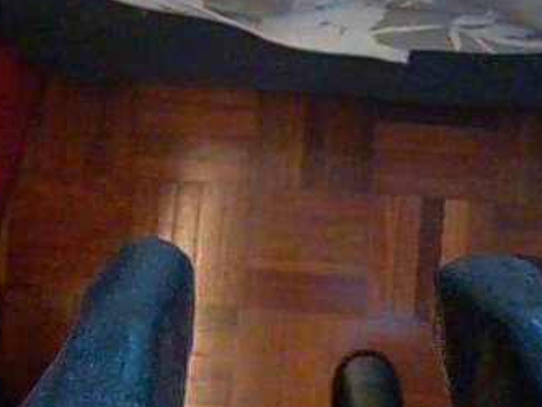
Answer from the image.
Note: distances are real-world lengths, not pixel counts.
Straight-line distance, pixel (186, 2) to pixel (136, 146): 28.3cm.
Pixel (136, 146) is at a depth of 69.0cm.
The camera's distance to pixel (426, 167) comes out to 67.8cm.
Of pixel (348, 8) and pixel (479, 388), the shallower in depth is pixel (479, 388).
